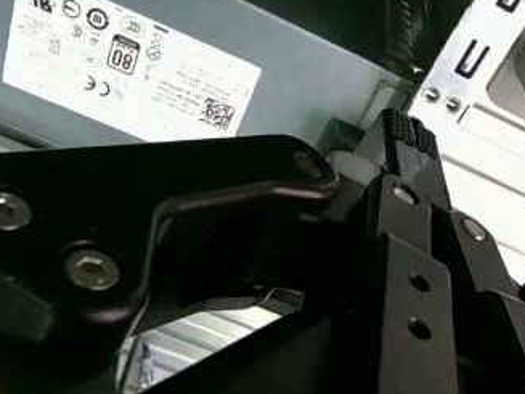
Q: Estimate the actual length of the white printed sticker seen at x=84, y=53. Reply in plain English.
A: At full length, the white printed sticker seen at x=84, y=53 measures close to 0.077 m.
